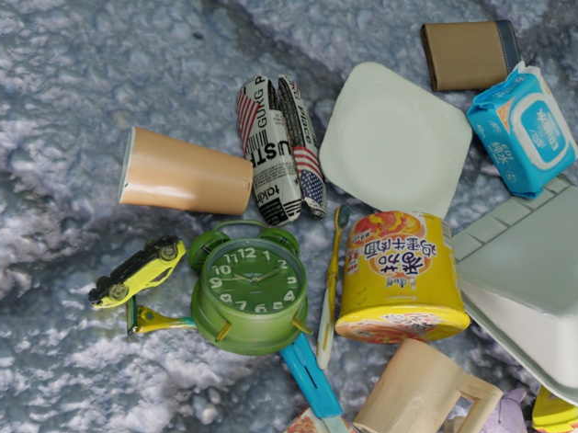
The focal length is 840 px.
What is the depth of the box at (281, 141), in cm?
90.3
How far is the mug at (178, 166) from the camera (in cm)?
85.0
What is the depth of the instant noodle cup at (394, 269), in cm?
87.4
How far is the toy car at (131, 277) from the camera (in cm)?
82.9
